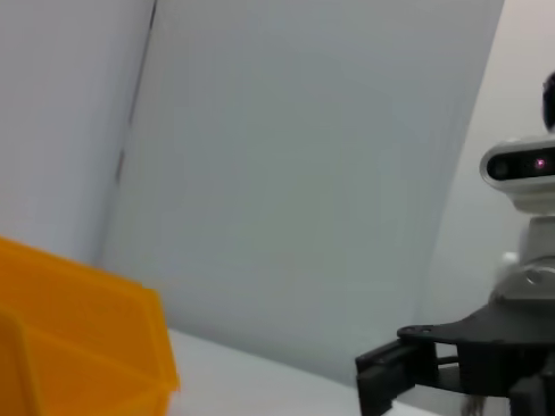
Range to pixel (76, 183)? Maybe 0.770 m.
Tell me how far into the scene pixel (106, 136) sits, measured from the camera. 0.815 m or so.
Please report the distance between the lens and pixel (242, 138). Roughly 0.837 m from the viewpoint.
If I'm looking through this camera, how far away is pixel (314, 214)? I'd estimate 0.820 m.
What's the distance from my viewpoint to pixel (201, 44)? 0.845 m.
